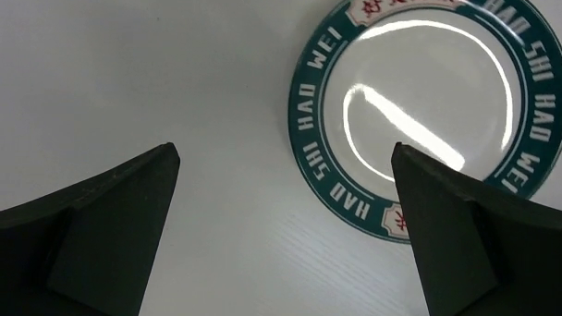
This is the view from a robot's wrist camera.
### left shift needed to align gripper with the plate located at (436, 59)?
No.

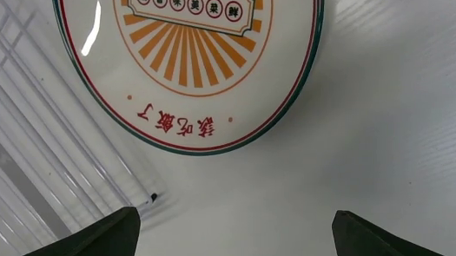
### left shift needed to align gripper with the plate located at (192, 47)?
Yes.

